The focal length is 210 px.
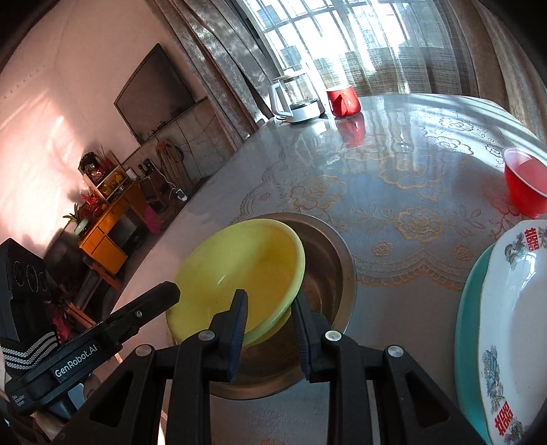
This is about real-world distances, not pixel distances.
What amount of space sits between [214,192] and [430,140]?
47.8 centimetres

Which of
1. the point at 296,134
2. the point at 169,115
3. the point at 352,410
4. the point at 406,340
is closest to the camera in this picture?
the point at 352,410

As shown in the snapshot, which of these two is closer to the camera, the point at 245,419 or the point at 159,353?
the point at 159,353

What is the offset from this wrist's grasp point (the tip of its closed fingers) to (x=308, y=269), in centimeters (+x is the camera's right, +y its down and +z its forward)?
(3.7, -0.7, 7.3)

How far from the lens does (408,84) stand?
0.597m

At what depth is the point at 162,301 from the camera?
13.5 centimetres

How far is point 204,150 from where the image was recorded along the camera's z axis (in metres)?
1.540

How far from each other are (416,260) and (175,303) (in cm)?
21.7

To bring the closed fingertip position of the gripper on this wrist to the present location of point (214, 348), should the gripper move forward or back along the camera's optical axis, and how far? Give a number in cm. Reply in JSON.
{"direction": "back", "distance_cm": 5.5}

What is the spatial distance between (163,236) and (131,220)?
9.075 feet

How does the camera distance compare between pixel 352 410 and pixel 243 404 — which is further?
pixel 243 404

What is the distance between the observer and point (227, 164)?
1.879ft

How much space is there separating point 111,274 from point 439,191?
2.899 metres

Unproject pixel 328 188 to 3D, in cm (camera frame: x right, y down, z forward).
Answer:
(8.8, -7.5, 29.8)

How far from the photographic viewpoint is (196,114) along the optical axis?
129.3 cm

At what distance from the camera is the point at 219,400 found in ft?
0.498

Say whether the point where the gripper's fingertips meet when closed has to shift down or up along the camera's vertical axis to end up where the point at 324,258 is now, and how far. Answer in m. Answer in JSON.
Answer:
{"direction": "up", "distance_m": 0.020}

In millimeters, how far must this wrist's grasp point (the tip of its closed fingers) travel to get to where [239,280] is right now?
56

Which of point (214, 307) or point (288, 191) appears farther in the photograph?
point (288, 191)

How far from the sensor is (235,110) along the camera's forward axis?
3.505 feet

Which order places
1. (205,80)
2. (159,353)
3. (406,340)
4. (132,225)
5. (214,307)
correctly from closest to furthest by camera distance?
(159,353) < (406,340) < (214,307) < (205,80) < (132,225)

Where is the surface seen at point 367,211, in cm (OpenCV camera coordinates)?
(12.0, -3.4, 23.6)

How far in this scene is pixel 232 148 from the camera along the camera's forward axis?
4.723 ft

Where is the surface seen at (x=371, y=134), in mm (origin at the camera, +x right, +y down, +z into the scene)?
(218, -224, 370)

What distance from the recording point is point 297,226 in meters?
0.195

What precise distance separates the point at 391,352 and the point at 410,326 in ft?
0.320

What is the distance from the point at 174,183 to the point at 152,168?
42.3 centimetres
